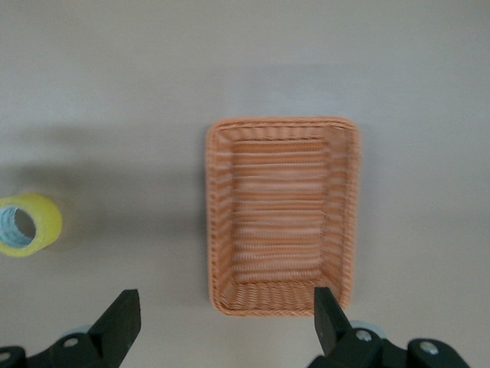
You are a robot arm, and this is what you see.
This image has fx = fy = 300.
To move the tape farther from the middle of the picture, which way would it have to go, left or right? Left
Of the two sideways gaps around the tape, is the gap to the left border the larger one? No
